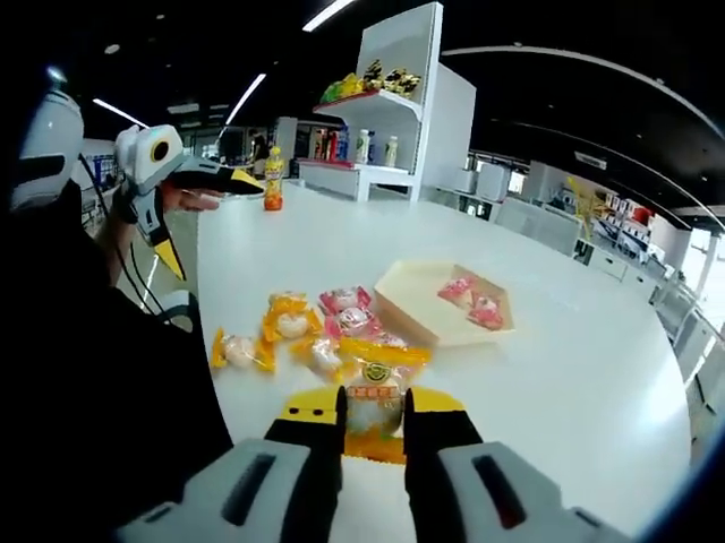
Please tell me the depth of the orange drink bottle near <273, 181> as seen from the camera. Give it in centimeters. 69.8 centimeters.
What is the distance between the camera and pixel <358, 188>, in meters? 0.995 meters.
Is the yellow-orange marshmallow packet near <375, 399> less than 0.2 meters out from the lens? Yep.
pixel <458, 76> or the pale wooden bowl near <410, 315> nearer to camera The pale wooden bowl near <410, 315>.
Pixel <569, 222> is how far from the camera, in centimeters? 80.2 centimeters.
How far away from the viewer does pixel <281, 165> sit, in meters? 0.694 meters.
